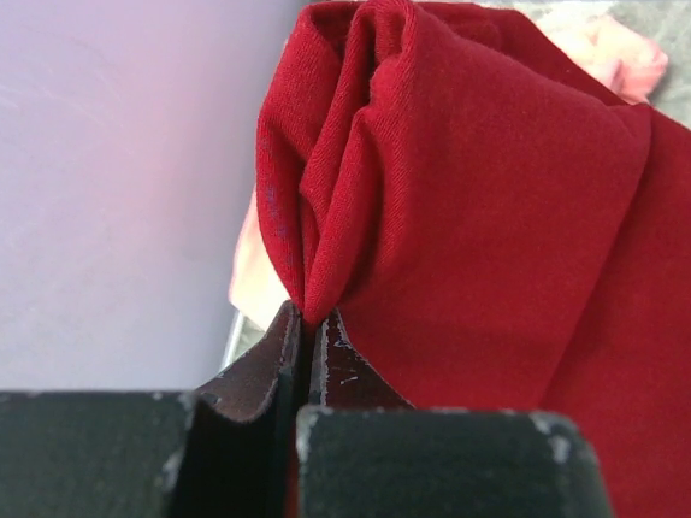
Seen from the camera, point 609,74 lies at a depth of 220mm.
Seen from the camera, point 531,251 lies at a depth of 148mm.
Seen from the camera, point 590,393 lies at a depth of 174mm.
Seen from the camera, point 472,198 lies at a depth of 133mm.
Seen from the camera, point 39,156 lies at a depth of 302mm.
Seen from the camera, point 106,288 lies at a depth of 364mm.
